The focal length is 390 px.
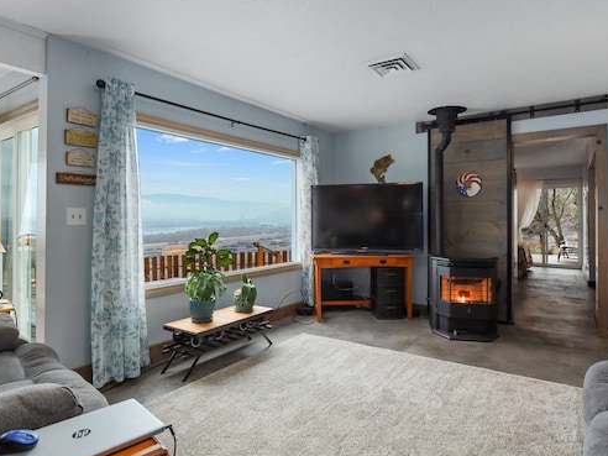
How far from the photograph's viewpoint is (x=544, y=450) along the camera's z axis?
2.02m

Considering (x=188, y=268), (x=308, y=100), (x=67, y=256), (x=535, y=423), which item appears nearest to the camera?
(x=535, y=423)

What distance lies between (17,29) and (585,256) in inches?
393

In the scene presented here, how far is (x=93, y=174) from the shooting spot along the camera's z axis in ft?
9.56

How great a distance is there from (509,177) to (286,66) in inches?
115

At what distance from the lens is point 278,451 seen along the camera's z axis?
2051 mm

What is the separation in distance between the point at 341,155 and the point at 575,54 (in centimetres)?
319

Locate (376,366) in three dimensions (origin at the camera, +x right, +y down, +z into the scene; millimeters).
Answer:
(576, 1098, 3161)

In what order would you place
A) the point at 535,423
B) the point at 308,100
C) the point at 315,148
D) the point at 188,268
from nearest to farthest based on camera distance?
the point at 535,423, the point at 188,268, the point at 308,100, the point at 315,148

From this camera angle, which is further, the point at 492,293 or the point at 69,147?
the point at 492,293

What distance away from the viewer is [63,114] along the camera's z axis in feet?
9.00

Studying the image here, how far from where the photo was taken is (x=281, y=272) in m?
4.82

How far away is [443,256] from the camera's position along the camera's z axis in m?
4.48

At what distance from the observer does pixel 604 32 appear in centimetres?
255

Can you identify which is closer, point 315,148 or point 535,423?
point 535,423

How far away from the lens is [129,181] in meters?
3.04

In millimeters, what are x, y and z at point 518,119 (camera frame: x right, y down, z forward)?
(2447, -1243, 4419)

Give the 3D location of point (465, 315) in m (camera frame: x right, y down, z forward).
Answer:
(1.60, 0.87, 3.91)

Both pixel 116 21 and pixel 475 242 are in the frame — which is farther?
pixel 475 242

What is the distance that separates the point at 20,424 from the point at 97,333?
194 cm

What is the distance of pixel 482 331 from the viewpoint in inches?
154

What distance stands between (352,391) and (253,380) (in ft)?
2.38

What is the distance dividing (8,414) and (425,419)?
206 centimetres
